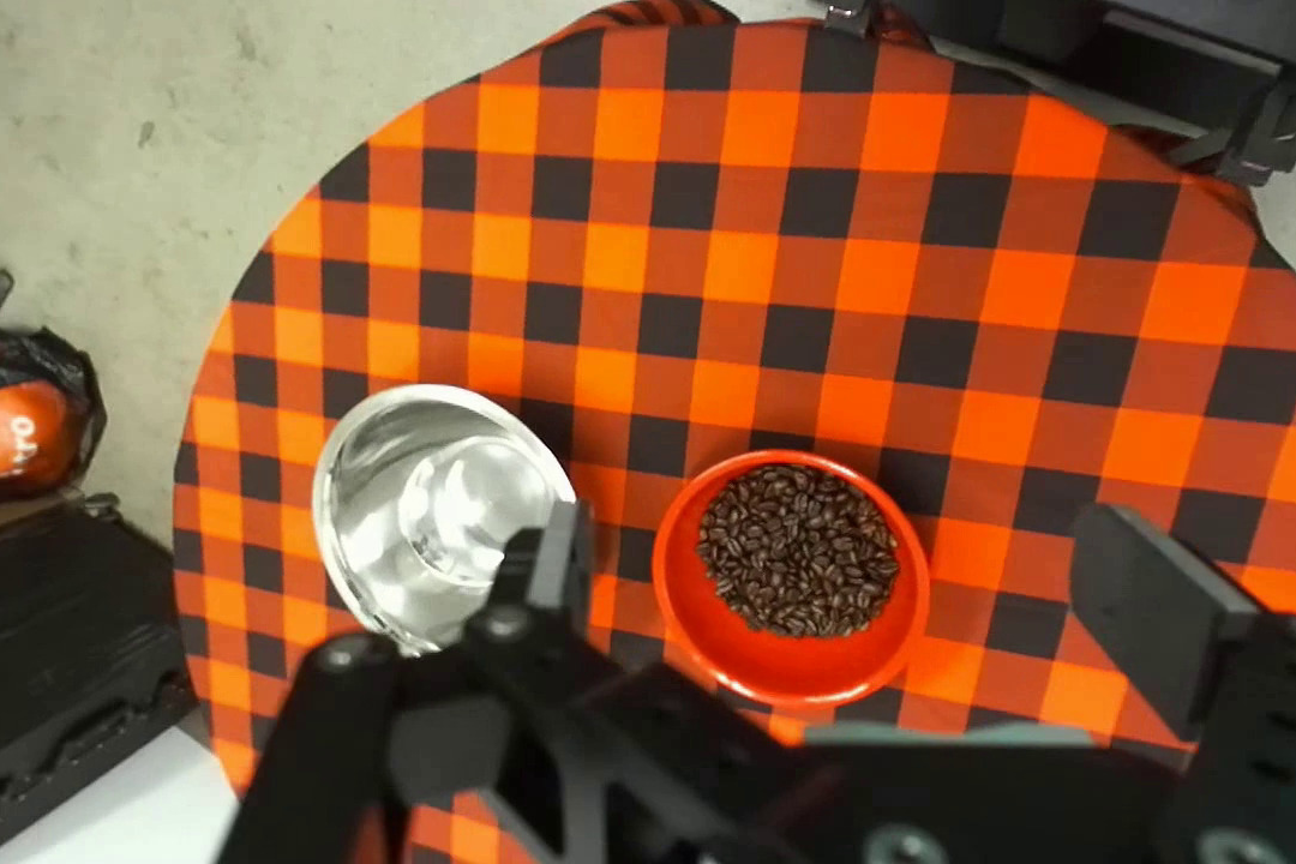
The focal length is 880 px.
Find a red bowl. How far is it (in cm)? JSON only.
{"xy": [787, 666], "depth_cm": 57.2}
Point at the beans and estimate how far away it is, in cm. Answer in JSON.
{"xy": [798, 552], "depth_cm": 56.1}
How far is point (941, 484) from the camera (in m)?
0.541
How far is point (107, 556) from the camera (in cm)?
183.8
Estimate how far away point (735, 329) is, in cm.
56.2
